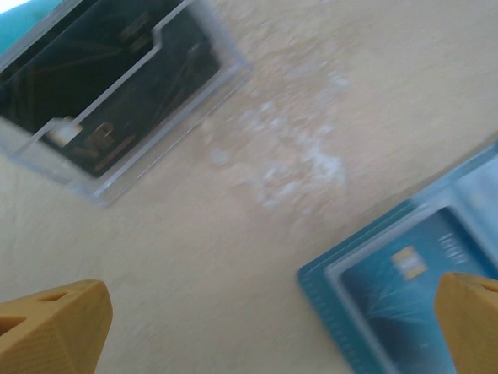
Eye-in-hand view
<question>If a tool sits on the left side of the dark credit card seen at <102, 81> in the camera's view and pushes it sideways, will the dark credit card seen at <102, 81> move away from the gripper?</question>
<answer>No</answer>
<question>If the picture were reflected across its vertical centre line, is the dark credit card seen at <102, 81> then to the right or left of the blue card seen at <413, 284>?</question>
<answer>Right</answer>
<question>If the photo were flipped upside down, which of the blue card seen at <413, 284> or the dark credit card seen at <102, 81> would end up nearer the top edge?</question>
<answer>The blue card</answer>
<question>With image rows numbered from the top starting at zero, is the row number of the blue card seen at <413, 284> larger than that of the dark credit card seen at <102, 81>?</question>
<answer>Yes</answer>
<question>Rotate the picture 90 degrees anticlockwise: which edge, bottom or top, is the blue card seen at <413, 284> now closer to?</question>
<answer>Top</answer>
